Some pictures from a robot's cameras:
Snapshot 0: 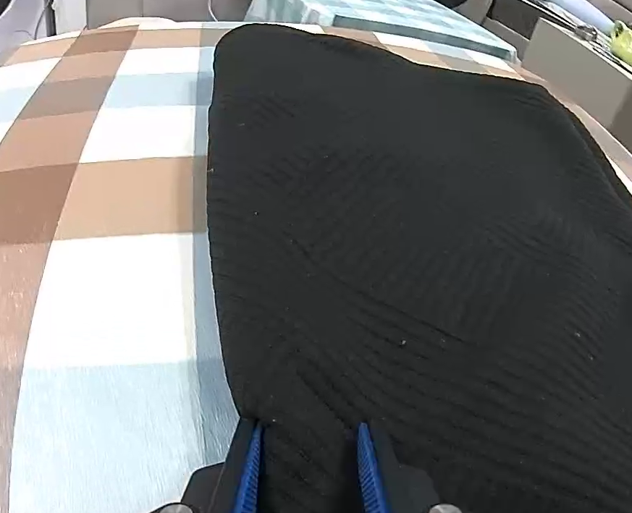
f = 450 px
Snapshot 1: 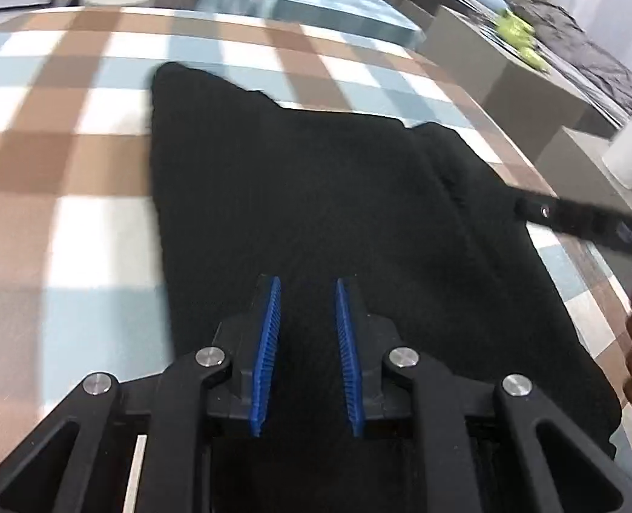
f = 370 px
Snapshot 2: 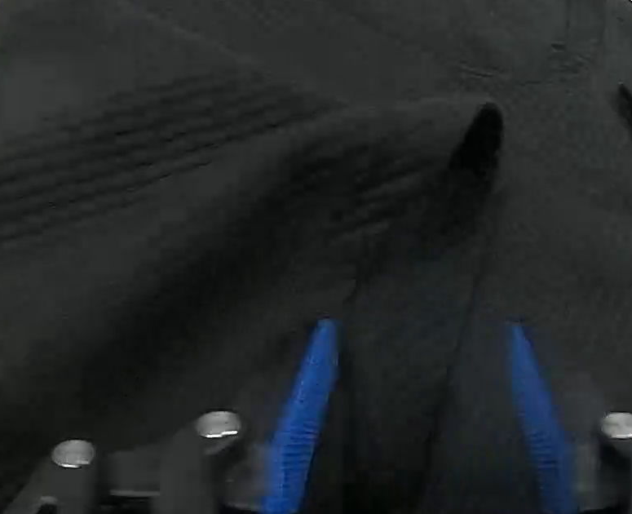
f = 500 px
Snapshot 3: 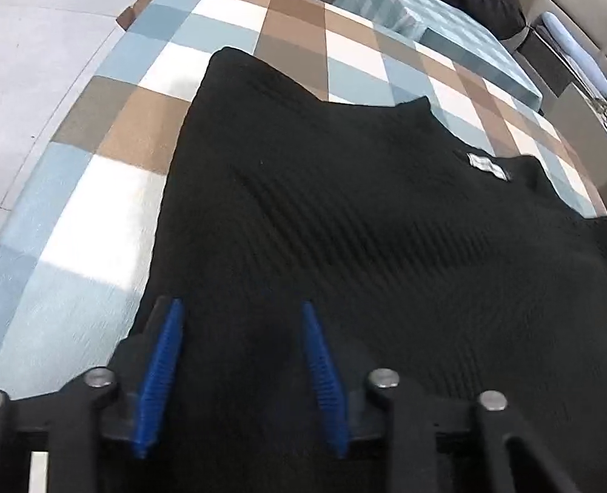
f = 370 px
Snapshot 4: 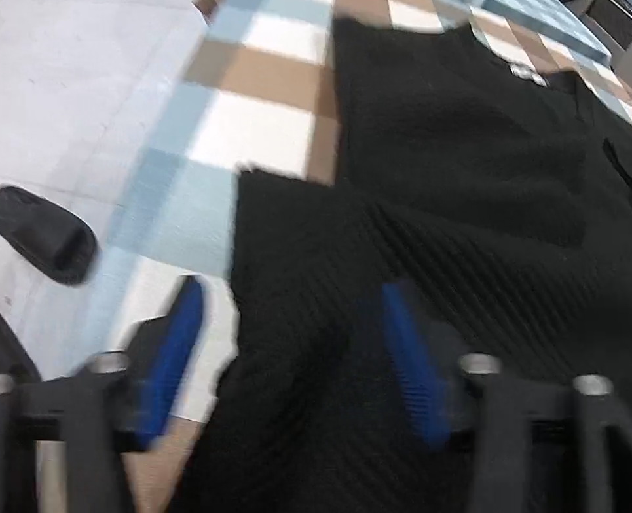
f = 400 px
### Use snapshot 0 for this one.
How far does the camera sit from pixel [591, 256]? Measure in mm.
That's 188 mm.

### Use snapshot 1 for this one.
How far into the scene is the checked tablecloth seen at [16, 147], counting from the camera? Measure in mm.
The depth is 195 mm.

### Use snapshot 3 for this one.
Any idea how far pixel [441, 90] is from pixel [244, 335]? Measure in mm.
I get 350 mm.

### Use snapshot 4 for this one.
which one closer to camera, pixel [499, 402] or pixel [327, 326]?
The nearer one is pixel [499, 402].

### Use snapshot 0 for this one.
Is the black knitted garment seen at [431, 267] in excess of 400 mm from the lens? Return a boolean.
False

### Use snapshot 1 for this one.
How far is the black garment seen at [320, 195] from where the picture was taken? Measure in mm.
235 mm or so.

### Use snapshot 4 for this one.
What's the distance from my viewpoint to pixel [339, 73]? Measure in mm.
It's roughly 245 mm from the lens.

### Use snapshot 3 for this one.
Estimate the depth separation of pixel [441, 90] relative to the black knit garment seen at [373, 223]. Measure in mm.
By about 183 mm.

